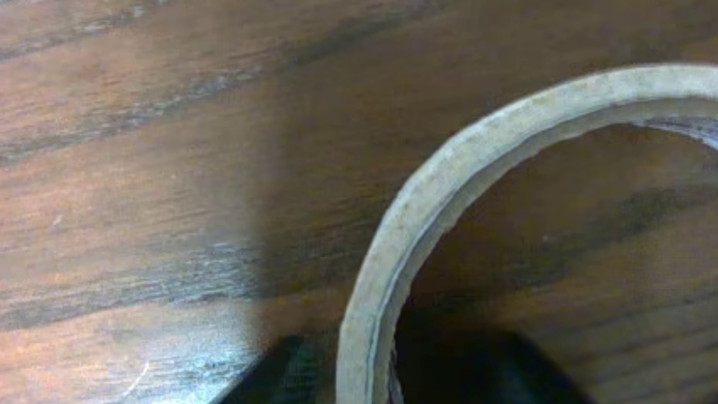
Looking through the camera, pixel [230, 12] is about 0.10 metres away.
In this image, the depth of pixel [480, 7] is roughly 0.09 metres.
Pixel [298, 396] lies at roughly 0.09 metres from the camera.
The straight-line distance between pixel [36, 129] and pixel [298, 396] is 0.07 metres.
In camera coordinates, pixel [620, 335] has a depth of 0.10 metres.
